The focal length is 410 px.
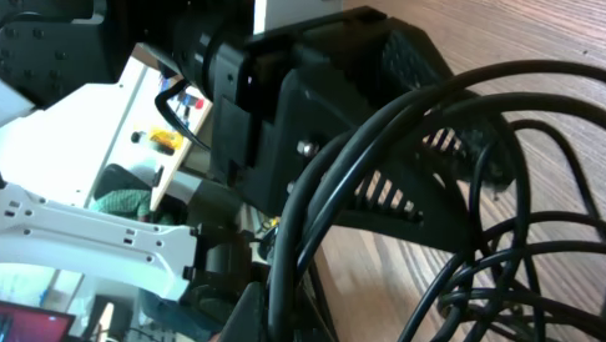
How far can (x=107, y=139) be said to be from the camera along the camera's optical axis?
2567 millimetres

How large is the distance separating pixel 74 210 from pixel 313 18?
12.48 inches

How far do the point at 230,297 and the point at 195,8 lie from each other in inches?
11.60

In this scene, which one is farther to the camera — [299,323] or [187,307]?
[187,307]

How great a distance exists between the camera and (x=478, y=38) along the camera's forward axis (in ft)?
1.37

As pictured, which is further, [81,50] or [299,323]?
[81,50]

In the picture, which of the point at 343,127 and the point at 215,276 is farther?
the point at 215,276

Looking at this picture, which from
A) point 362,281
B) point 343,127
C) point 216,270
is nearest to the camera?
point 343,127

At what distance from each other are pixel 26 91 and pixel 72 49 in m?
0.05

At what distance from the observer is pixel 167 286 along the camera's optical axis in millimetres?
387

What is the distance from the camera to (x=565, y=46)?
1.092 feet

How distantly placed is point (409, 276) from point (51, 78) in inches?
13.04

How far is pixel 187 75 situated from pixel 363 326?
0.32 m

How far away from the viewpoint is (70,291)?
330.3cm

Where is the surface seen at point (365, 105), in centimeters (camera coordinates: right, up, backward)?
(2.1, 2.2, -13.7)

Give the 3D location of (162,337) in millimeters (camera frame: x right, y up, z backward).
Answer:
(-908, -1074, -2595)

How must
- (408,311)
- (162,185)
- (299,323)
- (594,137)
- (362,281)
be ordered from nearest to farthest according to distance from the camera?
1. (299,323)
2. (594,137)
3. (408,311)
4. (362,281)
5. (162,185)

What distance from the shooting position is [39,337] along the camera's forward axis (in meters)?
1.38

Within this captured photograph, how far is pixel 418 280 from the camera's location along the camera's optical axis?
37.8 centimetres

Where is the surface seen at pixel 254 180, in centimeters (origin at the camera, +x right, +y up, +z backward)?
(-2.0, -0.4, -16.5)

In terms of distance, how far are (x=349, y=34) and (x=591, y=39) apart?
0.26 m

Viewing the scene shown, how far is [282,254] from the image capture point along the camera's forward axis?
8.1 centimetres

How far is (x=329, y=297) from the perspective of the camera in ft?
1.56
